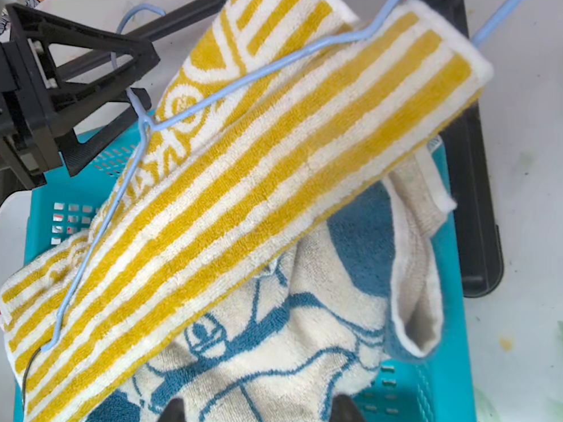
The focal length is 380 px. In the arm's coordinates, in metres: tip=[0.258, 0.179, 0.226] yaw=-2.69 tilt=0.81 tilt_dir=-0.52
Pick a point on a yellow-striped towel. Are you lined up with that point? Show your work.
Yellow-striped towel: at (252, 191)
Going straight down, the gripper lands at: (378, 337)
Offset right in the image ≈ -0.043 m
Offset up in the image ≈ 0.067 m
Image right, in the arm's axes = (cos(yaw), sin(yaw)) = (cos(-2.69), sin(-2.69)) = (-0.900, -0.436)
Image up, in the arm's axes = (-sin(yaw), cos(yaw)) = (0.436, -0.900)
Move = offset right × image right + offset up × image up = -0.043 × (-0.900, -0.436) + 0.067 × (0.436, -0.900) = (0.068, -0.042) m
New position = tip + move = (0.258, 0.179) + (0.068, -0.042) = (0.326, 0.137) m
Distance to move = √(0.068² + (-0.042)²) = 0.080 m
Lined up (within 0.02 m)? 0.080 ≥ 0.02, so no
